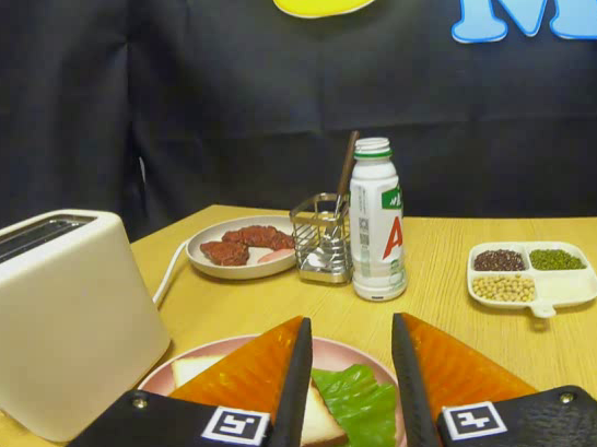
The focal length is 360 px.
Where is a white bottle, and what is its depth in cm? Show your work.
Position in the image: (376, 220)
Endpoints: (348, 220), (402, 217)
Size in pixels = √((402 - 348)² + (220 - 217)²) = 54 px
Physical size ≈ 5.9 cm
Depth = focal length × physical size / size in pixels = 360 × 5.9 / 54 = 39.3 cm
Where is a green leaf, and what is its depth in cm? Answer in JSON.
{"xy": [356, 419], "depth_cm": 20.5}
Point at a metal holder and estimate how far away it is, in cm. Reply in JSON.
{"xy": [322, 239], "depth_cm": 46.6}
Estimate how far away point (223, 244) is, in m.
0.548
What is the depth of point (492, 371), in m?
0.088
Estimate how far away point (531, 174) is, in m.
0.666
